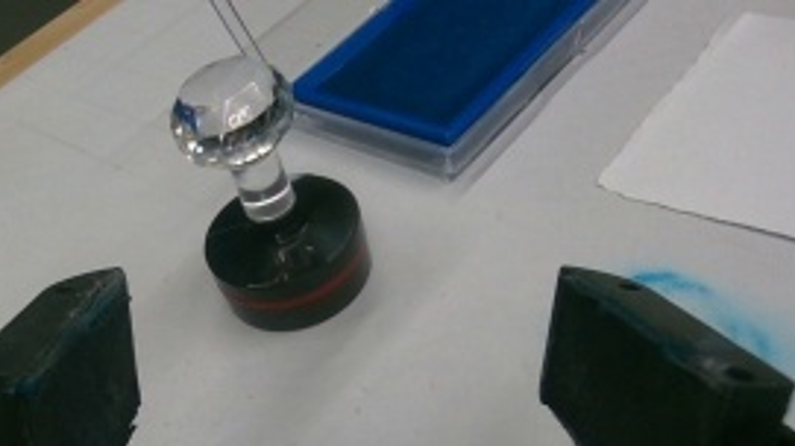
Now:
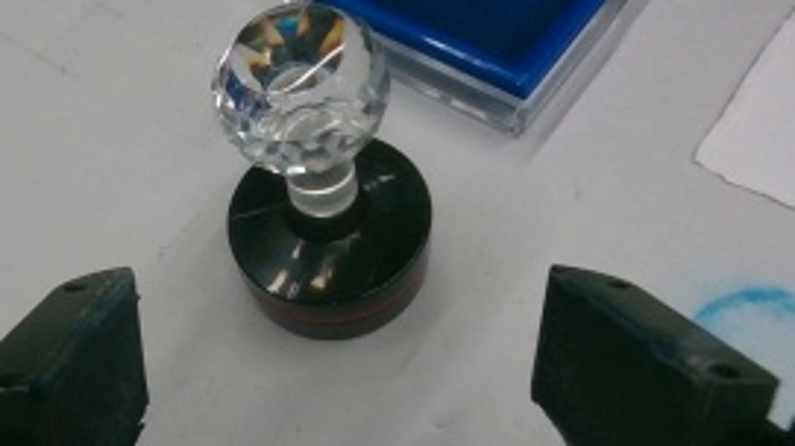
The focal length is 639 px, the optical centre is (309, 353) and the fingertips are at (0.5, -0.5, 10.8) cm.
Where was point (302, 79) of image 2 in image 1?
[230, 99]
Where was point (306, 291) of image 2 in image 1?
[260, 281]
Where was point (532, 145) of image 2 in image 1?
[464, 185]
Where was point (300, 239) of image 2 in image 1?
[256, 243]
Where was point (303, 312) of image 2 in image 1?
[259, 298]
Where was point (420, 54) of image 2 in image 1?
[369, 124]
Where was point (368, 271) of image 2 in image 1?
[308, 264]
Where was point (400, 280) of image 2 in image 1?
[335, 269]
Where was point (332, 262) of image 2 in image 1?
[280, 258]
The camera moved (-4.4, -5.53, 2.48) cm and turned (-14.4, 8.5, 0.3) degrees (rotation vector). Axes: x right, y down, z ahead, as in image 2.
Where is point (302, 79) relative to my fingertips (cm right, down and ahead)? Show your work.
In image 1: (230, 99)
Lens distortion: small
With the camera's turn undone = (230, 99) rotated by (14.4, -8.5, -0.3) degrees = (109, -125)
Parallax in y = -125 - 79 = -204 px
Pixels from centre = -125 - 353 = -478 px
Depth = (focal length * move down - pixels from centre * move ahead) / parallax = (639 * (-5.53) - (-478) * 2.48) / (-204) = (-3533.67 - (-1185.44)) / (-204) = -2348.23 / (-204) = 11.5 cm
Right of the camera = (x - centre x) * depth / focal length = (302 - 309) * 11.5 / 639 = -0.1 cm
Down from the camera = (y - centre y) * depth / focal length = (79 - 353) * 11.5 / 639 = -4.9 cm
From the fingertips = (right, down, depth) - fingertips = (-0.1, -4.9, 11.5) - (0.5, -0.5, 10.8) = (-0.6, -4.4, 0.7) cm
Between the fingers? no
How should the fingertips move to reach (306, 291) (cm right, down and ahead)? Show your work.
In image 1: (260, 281)
Lens distortion: small
With the camera's turn undone = (260, 281) rotated by (14.4, -8.5, -0.3) degrees = (155, 106)
Parallax in y = 106 - 291 = -185 px
Pixels from centre = 106 - 353 = -247 px
Depth = (focal length * move down - pixels from centre * move ahead) / parallax = (639 * (-5.53) - (-247) * 2.48) / (-185) = (-3533.67 - (-612.56)) / (-185) = -2921.11 / (-185) = 15.8 cm
Right of the camera = (x - centre x) * depth / focal length = (306 - 309) * 15.8 / 639 = -0.1 cm
Down from the camera = (y - centre y) * depth / focal length = (291 - 353) * 15.8 / 639 = -1.5 cm
From the fingertips = (right, down, depth) - fingertips = (-0.1, -1.5, 15.8) - (0.5, -0.5, 10.8) = (-0.6, -1.0, 5.0) cm
Between the fingers? no
